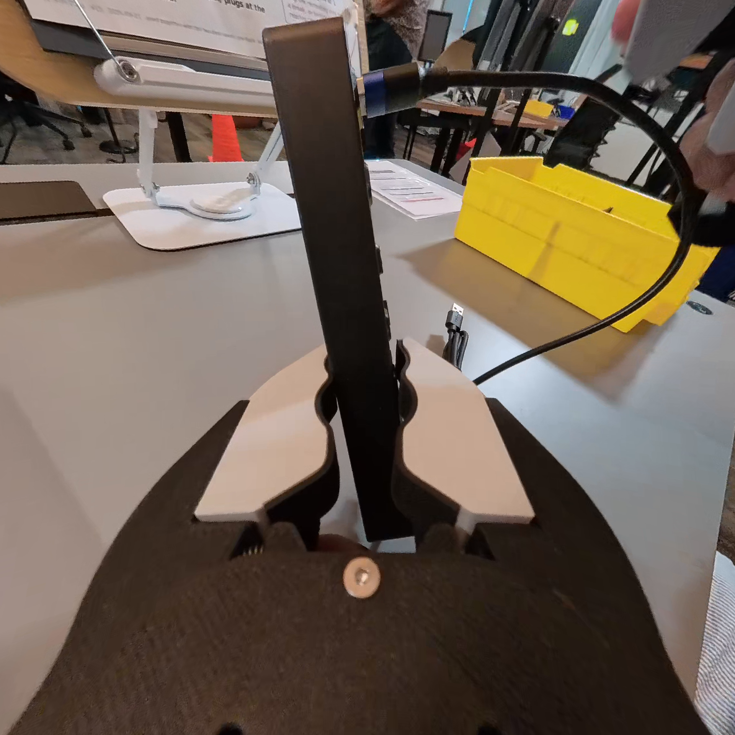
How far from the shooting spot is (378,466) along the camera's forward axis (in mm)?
114

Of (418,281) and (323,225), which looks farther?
(418,281)

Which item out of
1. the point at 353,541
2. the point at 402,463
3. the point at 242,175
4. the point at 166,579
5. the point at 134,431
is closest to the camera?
the point at 166,579

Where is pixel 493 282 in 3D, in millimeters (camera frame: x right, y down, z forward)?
(164, -110, 400)

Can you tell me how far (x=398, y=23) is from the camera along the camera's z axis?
1.592m

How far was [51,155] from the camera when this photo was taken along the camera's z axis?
215.7 centimetres

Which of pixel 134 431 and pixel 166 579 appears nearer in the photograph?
pixel 166 579

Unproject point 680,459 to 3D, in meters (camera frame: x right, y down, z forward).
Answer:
(0.247, 0.072, 0.243)

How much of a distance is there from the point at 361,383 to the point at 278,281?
0.250 m

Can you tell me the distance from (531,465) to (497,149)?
11.202ft

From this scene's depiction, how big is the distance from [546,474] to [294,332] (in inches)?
9.07

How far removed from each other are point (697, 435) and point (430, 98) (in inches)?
107.90

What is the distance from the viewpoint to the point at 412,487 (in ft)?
0.230

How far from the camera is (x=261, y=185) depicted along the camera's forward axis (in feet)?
1.587

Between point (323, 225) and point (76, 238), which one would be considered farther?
point (76, 238)

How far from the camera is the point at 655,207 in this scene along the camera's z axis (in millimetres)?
423

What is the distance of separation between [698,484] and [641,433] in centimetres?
4.6

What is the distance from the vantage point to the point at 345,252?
0.306ft

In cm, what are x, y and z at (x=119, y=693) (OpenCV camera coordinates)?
(-3.1, 4.1, 3.9)

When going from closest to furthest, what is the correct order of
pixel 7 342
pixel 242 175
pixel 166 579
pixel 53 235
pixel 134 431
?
pixel 166 579 < pixel 134 431 < pixel 7 342 < pixel 53 235 < pixel 242 175

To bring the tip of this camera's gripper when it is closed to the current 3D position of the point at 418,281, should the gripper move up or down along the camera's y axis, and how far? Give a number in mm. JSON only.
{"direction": "up", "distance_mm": 95}

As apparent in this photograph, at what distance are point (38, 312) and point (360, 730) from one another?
329 millimetres

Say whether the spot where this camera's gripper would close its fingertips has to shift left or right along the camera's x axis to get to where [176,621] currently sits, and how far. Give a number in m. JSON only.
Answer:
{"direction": "left", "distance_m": 0.027}

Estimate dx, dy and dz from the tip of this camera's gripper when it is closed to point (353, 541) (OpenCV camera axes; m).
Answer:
(-0.006, 0.101, 0.019)

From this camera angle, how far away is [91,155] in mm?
2294

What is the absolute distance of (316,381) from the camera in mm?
102

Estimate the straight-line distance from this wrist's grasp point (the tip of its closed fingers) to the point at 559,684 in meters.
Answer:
0.119
